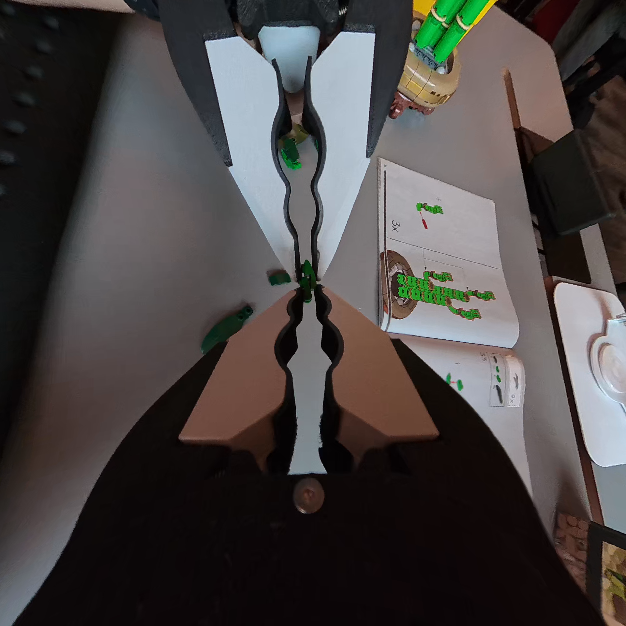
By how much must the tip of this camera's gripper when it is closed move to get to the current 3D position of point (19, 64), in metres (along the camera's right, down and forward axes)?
(-0.182, -0.143, 0.012)

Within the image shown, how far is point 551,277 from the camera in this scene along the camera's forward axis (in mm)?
360

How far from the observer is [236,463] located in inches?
2.30

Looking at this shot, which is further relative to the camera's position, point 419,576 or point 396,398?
point 396,398

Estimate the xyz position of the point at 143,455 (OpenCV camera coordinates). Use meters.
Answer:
(-0.039, 0.033, 0.061)

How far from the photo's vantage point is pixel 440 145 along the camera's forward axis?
0.335m

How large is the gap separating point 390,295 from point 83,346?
236mm

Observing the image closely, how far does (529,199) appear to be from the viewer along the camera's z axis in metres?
0.389

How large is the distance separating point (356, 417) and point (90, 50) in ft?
0.982

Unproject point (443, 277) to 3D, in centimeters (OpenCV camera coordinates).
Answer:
(14.0, -3.8, 28.2)

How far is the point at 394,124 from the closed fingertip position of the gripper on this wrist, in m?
0.285

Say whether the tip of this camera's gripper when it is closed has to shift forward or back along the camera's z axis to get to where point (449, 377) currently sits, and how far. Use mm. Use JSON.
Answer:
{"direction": "forward", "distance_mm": 100}

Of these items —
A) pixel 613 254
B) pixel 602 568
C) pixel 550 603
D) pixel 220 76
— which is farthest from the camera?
pixel 613 254

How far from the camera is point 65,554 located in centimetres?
4.6

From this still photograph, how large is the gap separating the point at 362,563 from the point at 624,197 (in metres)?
3.561

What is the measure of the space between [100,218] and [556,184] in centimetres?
54.7

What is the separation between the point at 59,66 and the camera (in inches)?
6.83

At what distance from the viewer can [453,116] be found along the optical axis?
359 millimetres

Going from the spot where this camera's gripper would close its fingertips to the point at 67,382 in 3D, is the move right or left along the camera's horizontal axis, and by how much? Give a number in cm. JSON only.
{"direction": "left", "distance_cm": 14.6}

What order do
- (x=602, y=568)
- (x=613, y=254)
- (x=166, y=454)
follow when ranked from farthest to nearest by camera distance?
(x=613, y=254), (x=602, y=568), (x=166, y=454)

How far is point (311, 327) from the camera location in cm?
22.0

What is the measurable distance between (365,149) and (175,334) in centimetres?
16.2

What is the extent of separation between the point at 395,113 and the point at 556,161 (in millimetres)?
259

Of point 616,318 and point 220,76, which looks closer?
point 220,76

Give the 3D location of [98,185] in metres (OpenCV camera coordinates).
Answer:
(-0.152, -0.091, 0.186)

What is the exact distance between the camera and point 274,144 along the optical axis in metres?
0.114

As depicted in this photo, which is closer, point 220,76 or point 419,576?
point 419,576
